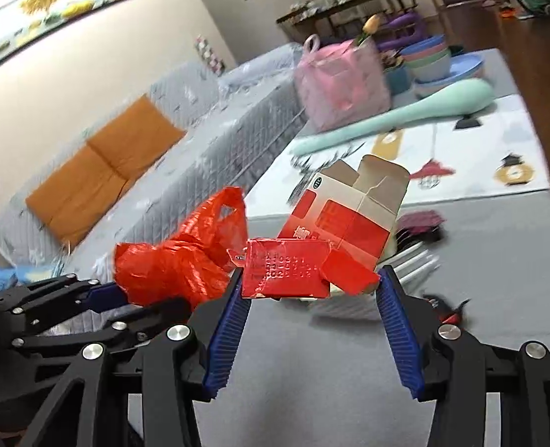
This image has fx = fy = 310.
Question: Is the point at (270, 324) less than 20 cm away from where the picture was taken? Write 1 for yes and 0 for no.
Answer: 0

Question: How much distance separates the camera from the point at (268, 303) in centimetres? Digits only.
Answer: 40.2

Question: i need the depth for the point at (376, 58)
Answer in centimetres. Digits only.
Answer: 60.4

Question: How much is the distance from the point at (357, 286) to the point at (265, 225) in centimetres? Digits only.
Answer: 45.2

